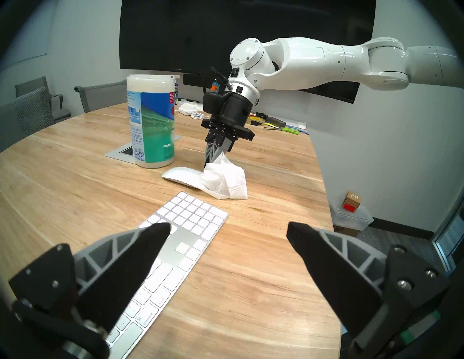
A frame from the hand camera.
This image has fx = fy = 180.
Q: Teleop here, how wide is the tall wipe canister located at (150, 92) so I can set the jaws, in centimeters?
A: about 10 centimeters
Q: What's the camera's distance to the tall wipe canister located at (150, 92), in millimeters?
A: about 344 millimeters
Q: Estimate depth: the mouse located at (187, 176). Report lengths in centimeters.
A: about 40 centimeters
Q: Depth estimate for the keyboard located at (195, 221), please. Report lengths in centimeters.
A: about 31 centimeters
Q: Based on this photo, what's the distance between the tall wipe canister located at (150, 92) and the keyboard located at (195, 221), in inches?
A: about 11 inches
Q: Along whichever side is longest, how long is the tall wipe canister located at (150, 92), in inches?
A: about 8 inches
